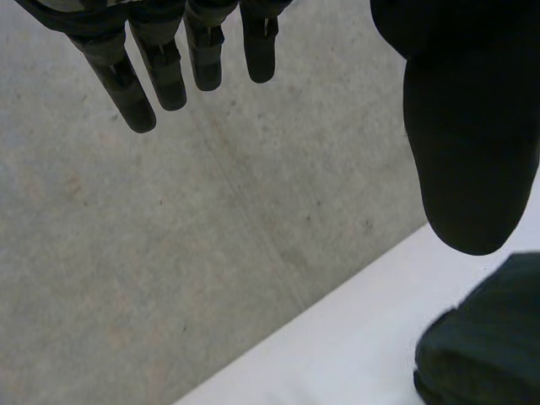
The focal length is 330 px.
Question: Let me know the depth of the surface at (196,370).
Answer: 58.7cm.

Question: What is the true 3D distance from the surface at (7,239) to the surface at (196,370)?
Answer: 38.1cm.

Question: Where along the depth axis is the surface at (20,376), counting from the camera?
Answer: 51.5cm.

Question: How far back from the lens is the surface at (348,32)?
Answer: 74.2cm.

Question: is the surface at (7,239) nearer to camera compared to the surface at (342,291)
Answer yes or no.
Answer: Yes.

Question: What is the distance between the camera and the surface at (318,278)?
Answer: 66.9cm.

